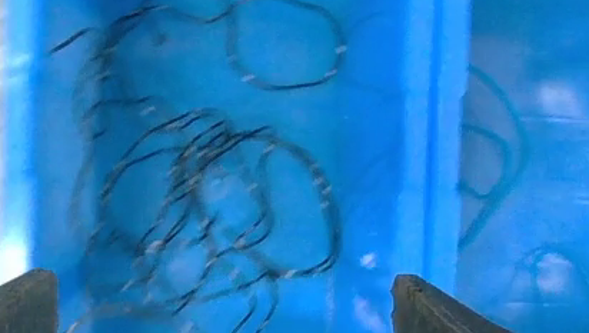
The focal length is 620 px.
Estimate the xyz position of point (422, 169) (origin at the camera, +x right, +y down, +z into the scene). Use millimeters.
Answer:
(45, 1, 227)

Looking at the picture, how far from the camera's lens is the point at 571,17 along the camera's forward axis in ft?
1.159

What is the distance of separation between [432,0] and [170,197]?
16.1 centimetres

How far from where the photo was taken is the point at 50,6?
225 millimetres

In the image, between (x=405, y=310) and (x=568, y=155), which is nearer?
(x=405, y=310)

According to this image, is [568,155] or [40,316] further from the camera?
[568,155]

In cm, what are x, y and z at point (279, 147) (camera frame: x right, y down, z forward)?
(-0.9, -0.9, 32.7)

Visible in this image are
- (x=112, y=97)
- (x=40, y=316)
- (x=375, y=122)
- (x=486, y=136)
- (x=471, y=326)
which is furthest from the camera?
(x=486, y=136)

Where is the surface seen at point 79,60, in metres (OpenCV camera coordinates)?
(-0.095, -0.047, 0.270)

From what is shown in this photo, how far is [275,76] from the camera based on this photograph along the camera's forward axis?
327 mm

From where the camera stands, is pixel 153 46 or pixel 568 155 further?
pixel 568 155

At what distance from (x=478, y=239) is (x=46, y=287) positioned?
26.3 cm

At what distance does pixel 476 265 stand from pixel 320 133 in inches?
4.40

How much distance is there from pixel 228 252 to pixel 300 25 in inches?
4.89

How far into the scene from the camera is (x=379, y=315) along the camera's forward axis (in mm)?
242

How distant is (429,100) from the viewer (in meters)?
0.230

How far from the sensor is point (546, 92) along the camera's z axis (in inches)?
13.84

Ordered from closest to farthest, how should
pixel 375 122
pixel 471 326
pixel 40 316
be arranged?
pixel 471 326
pixel 40 316
pixel 375 122

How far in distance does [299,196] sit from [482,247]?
0.105 metres

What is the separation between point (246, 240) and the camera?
324 millimetres

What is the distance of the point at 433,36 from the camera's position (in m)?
0.230

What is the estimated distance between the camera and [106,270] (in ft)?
1.017

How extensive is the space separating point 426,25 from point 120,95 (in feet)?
0.523
